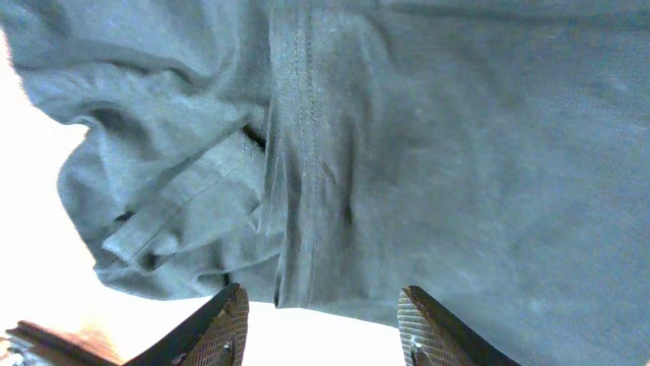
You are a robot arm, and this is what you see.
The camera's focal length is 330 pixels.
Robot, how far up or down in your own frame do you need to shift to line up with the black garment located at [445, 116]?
Moving 3.0 centimeters up aligns it.
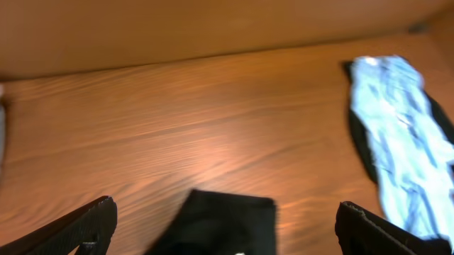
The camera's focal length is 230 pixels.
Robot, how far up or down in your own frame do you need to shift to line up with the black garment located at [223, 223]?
Moving 26.9 centimeters down aligns it.
